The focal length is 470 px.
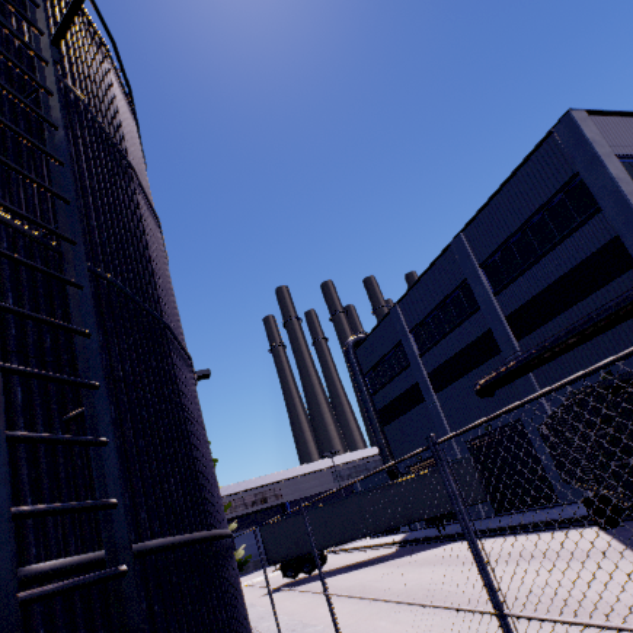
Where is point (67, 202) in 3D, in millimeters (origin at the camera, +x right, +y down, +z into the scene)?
(-2532, -1128, 4747)

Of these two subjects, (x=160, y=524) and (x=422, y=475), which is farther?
(x=422, y=475)

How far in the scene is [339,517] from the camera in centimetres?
2645

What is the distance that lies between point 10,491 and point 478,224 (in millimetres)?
26211

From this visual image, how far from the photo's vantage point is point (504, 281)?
24954 mm

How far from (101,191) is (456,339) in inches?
990

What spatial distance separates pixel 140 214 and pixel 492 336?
22226 mm

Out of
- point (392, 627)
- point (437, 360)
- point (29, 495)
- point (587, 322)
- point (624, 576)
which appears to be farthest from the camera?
point (437, 360)

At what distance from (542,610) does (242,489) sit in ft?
163

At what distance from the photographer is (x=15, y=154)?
4877mm

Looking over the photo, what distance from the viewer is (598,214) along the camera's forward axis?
787 inches

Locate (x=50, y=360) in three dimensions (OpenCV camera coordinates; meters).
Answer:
(-2.40, 0.41, 4.07)

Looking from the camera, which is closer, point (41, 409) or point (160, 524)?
point (41, 409)

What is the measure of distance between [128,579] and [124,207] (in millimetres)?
5416

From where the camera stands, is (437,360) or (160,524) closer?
(160,524)

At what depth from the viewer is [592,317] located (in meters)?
19.0

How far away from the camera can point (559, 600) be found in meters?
9.16

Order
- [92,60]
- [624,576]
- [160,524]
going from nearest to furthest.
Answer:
[160,524], [92,60], [624,576]

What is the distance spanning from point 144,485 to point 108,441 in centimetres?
106

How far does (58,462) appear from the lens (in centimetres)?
367

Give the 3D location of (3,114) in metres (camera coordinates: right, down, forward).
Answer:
(-3.30, -2.10, 4.98)

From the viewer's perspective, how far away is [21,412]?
3533mm

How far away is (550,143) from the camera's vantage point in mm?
21701
